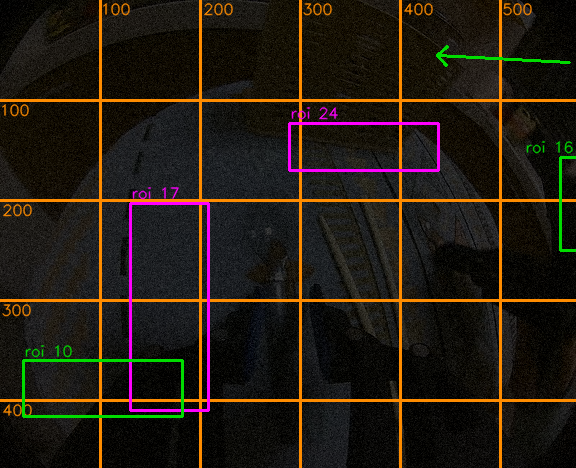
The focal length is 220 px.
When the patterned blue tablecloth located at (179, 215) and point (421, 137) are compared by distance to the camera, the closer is the patterned blue tablecloth located at (179, 215).
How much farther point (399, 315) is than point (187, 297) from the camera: 25 millimetres.
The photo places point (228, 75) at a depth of 286 millimetres.
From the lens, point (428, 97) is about 154 millimetres away.
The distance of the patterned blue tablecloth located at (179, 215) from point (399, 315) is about 173 millimetres.
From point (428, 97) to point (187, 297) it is 268 millimetres.
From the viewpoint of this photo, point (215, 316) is 118 millimetres away.
